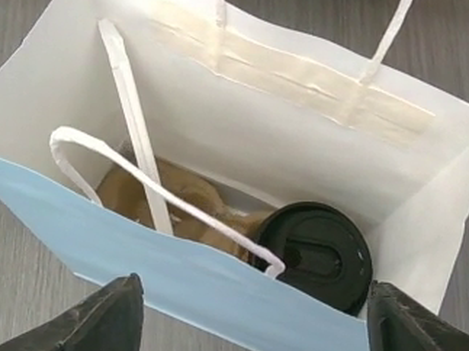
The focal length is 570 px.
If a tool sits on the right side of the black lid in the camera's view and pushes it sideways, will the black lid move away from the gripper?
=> No.
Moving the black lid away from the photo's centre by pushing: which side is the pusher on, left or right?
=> Left.
